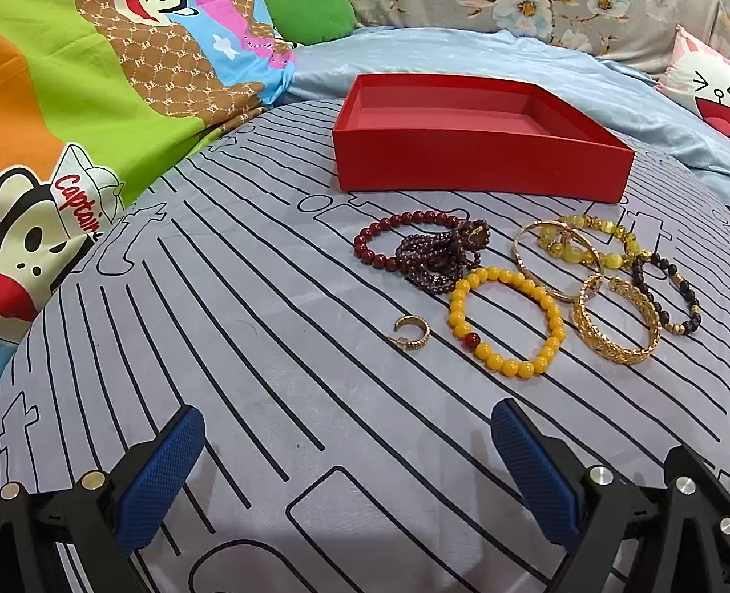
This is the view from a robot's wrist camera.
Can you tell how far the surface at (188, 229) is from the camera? 23.8 cm
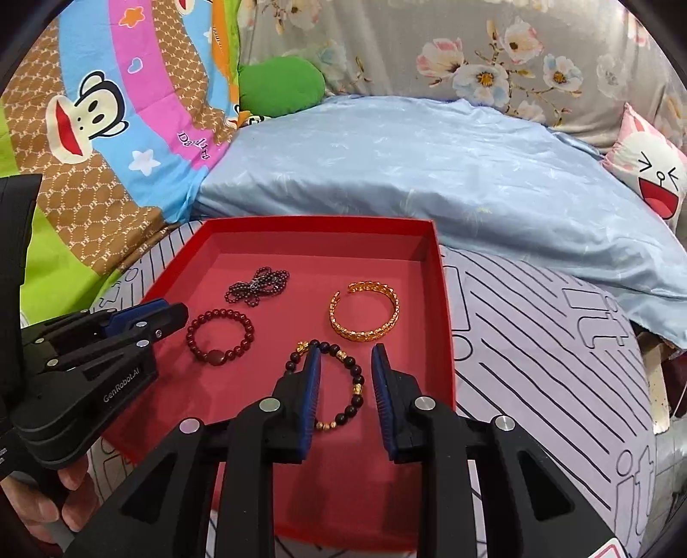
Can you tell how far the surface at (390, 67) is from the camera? 72.8 cm
